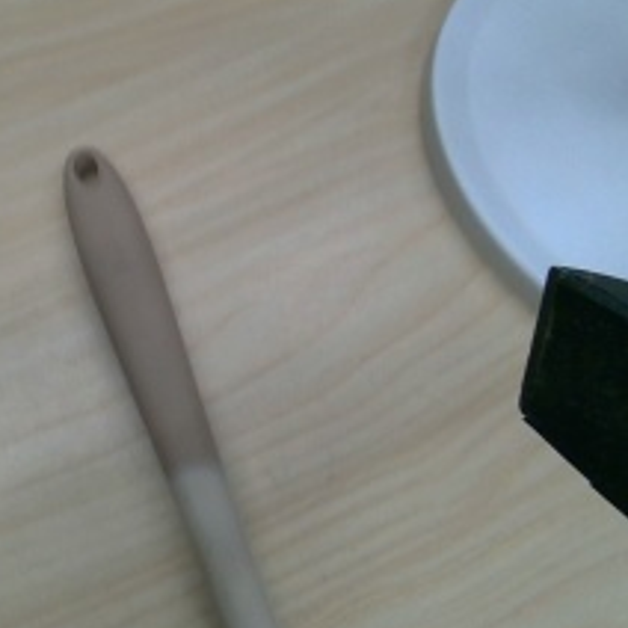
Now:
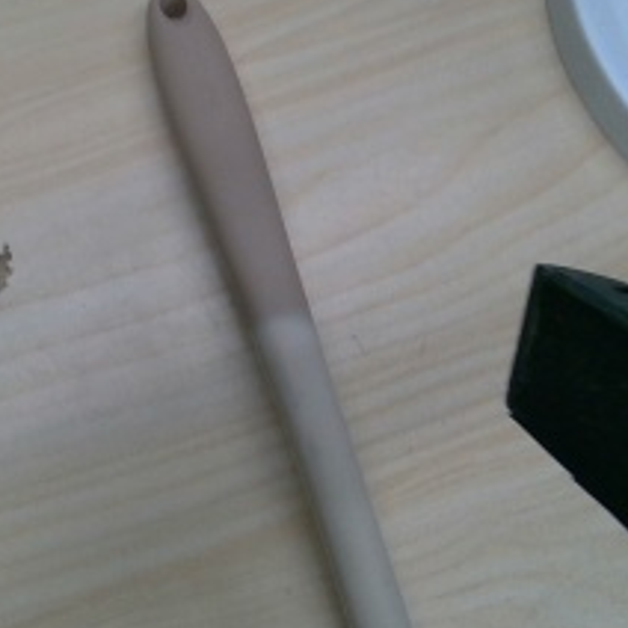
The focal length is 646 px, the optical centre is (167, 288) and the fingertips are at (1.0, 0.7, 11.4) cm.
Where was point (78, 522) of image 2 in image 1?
out of view
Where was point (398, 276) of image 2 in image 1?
[304, 409]
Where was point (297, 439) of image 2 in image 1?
[213, 579]
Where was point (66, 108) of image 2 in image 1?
out of view
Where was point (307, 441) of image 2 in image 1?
[220, 579]
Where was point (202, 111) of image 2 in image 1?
[113, 269]
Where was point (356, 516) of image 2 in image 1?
out of view
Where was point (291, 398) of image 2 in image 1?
[207, 538]
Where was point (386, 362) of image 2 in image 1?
[298, 494]
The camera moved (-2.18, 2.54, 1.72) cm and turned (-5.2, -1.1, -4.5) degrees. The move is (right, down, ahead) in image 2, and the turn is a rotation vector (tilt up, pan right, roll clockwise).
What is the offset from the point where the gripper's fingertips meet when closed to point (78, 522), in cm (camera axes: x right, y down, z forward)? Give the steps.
Match in image 1: out of view, so can't triangulate
Depth ≈ 16.4 cm
Right of the camera = (x - centre x) * depth / focal length = (78 - 167) * 16.4 / 646 = -2.3 cm
Down from the camera = (y - centre y) * depth / focal length = (522 - 288) * 16.4 / 646 = 5.9 cm
From the fingertips = (right, down, depth) - fingertips = (-2.3, 5.9, 16.4) - (1.0, 0.7, 11.4) = (-3.3, 5.2, 5.0) cm
If I closed now, would that point be between the fingertips? no
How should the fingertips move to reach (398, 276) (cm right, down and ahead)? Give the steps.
Match in image 1: (304, 409)
Lens distortion: small
Corrected for the turn = (304, 409) rotated by (5.2, 1.1, 4.5) degrees = (308, 360)
Shift in x = 308 - 398 = -90 px
Pixels from centre = 308 - 167 = 141 px
Depth = (focal length * move right - pixels from centre * move ahead) / shift = (646 * (-2.18) - 141 * 1.72) / (-90) = (-1408.28 - 242.52) / (-90) = -1650.8 / (-90) = 18.3 cm
Right of the camera = (x - centre x) * depth / focal length = (398 - 167) * 18.3 / 646 = 6.5 cm
Down from the camera = (y - centre y) * depth / focal length = (276 - 288) * 18.3 / 646 = -0.3 cm
From the fingertips = (right, down, depth) - fingertips = (6.5, -0.3, 18.3) - (1.0, 0.7, 11.4) = (5.5, -1.0, 6.9) cm
If I closed now, would that point be between the fingertips? no
